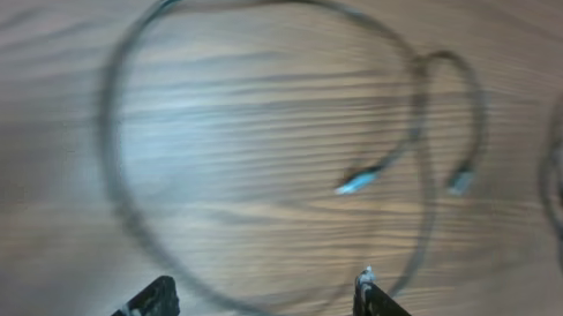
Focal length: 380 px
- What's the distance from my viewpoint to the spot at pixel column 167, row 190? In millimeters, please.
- 256 millimeters
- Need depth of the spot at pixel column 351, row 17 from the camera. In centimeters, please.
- 33.3 centimeters
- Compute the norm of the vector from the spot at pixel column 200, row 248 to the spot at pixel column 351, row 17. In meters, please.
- 0.233 meters
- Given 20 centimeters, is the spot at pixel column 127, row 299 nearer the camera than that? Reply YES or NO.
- NO
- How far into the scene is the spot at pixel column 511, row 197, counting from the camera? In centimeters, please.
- 43.3 centimeters
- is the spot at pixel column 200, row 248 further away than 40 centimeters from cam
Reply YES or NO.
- NO
